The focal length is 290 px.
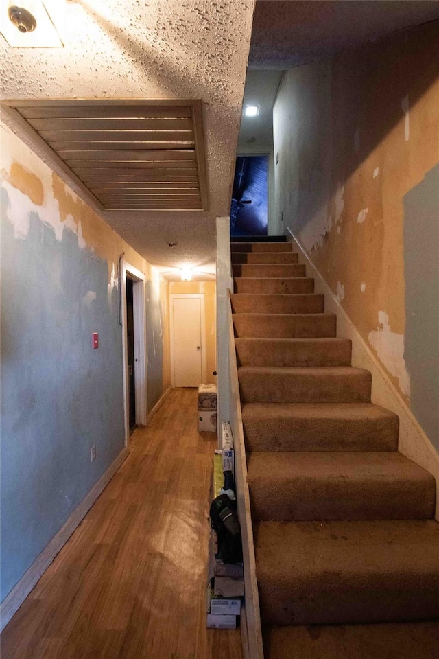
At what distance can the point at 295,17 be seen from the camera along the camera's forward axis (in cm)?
172

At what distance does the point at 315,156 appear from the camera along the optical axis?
2.84 meters

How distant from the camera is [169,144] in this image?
1482mm

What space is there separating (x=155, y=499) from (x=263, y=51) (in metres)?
3.41

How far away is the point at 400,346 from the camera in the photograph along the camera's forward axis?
5.11 ft

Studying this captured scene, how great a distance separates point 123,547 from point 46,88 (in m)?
2.36

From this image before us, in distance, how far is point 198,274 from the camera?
5383 millimetres

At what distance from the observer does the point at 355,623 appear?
1.11m

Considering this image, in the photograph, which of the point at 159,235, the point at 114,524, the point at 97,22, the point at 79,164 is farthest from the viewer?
the point at 159,235

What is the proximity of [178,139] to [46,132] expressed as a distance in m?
0.62

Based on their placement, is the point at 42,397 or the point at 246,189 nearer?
the point at 42,397

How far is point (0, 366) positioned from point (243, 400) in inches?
50.8

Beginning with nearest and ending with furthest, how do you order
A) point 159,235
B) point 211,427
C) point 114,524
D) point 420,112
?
1. point 420,112
2. point 114,524
3. point 159,235
4. point 211,427

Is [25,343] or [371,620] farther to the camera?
[25,343]

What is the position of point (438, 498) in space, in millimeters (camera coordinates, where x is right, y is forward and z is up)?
(990, 1324, -761)

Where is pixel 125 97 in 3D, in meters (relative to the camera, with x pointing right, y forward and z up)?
(-0.38, 1.18, 0.93)

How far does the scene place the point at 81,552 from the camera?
5.74 ft

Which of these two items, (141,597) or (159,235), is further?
(159,235)

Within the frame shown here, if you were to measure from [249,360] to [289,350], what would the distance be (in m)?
0.30

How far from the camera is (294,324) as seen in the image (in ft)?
7.79

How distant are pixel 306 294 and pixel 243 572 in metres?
2.15

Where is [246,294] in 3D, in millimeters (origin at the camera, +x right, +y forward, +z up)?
(247, 2670, 322)

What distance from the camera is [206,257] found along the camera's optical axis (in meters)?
3.88
